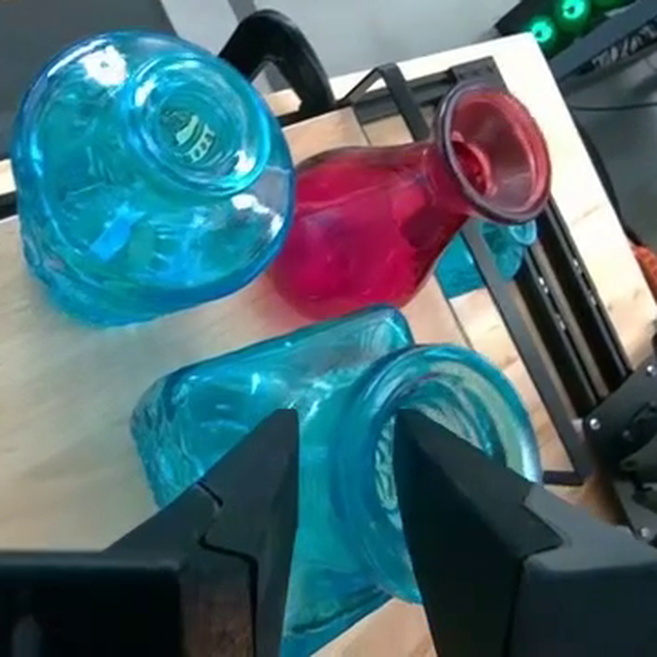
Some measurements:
Q1. If the red vase seen at <387, 199> were turned to face toward the round teal-blue vase seen at <152, 157>, which way would it face in the image, left or right?
(A) right (B) left
A1. (B)

Q2. To move the red vase seen at <387, 199> onto the spot of the round teal-blue vase seen at <152, 157> by the shortest path, which way does it go in the image, left or right?
(A) right (B) left
A2. (B)

Q3. Someone says the round teal-blue vase seen at <152, 157> is farther from the camera than the red vase seen at <387, 199>. Are they right?
(A) no (B) yes
A3. (A)

Q4. Relative to the round teal-blue vase seen at <152, 157>, does the red vase seen at <387, 199> belong to the background or the foreground of the shot?
(A) the foreground (B) the background
A4. (B)

